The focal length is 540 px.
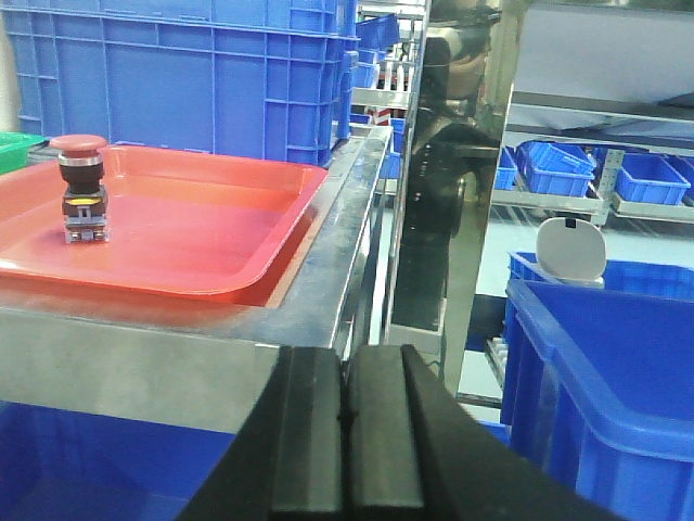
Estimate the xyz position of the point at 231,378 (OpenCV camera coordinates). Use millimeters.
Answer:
(-65, 75, 301)

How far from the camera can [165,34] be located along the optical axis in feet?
2.09

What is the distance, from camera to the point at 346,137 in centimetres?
84.5

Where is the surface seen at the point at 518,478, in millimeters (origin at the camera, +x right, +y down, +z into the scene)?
(22, 31, 71)

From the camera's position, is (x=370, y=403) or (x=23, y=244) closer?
(x=370, y=403)

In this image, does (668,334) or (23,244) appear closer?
(23,244)

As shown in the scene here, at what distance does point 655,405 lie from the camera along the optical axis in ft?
1.90

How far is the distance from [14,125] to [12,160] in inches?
8.22

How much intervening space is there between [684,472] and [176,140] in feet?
2.02

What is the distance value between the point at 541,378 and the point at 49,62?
2.179ft

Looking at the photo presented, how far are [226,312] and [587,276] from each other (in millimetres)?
701

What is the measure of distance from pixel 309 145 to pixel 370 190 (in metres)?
0.16

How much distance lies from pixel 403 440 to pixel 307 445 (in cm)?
1.6

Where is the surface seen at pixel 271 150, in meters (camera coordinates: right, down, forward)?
(-0.094, -0.118, 0.671)

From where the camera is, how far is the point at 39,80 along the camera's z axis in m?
0.68

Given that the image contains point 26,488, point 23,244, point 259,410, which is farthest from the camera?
point 26,488

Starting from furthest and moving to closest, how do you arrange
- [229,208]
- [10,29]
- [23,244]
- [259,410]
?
[10,29], [229,208], [23,244], [259,410]

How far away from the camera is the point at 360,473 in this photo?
7.9 cm

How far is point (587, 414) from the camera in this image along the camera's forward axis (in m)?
0.31

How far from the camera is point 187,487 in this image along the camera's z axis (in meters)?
0.84

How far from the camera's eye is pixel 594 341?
53.7 cm

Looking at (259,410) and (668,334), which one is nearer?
(259,410)

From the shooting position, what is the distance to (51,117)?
2.272ft
